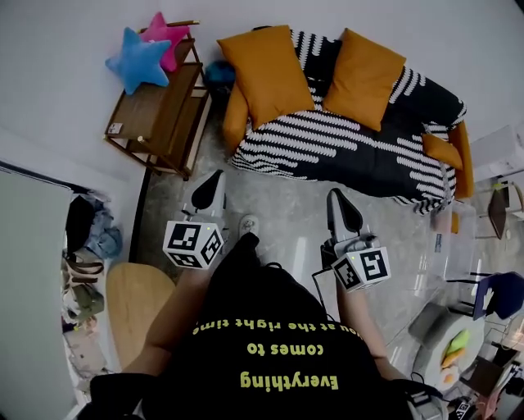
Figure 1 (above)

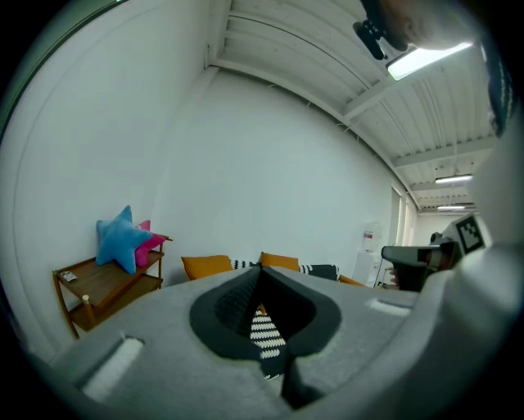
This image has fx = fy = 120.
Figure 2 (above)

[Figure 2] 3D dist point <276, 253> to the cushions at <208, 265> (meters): 0.646
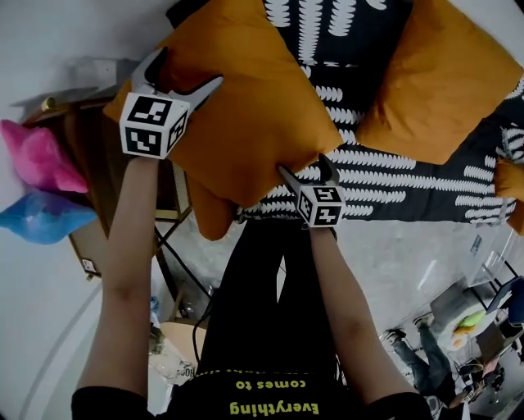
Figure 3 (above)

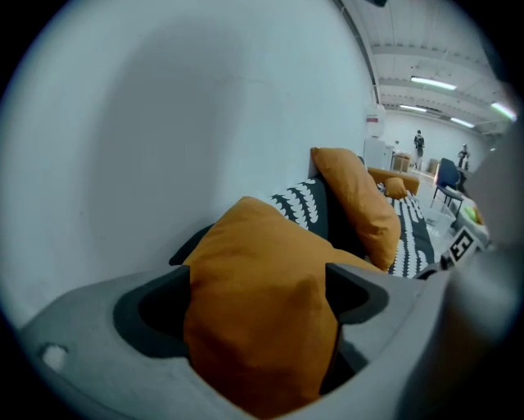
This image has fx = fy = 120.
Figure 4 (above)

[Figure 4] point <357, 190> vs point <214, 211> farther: point <357, 190>
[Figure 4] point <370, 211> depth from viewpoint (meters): 0.336
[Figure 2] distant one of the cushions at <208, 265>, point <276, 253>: point <276, 253>
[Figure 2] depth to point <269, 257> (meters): 1.086
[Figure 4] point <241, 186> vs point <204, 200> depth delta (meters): 0.046
